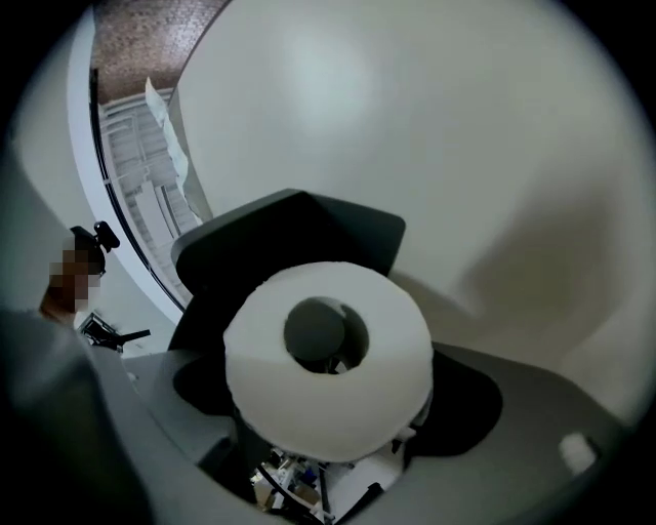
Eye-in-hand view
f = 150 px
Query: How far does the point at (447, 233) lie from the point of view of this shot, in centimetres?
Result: about 7.5 centimetres
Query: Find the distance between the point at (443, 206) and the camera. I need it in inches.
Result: about 2.7 inches
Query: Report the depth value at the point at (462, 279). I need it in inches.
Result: about 3.3 inches
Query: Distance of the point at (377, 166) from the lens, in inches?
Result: about 3.0 inches
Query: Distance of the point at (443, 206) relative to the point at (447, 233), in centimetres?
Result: about 1.6 centimetres
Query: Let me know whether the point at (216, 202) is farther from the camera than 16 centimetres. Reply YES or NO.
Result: YES
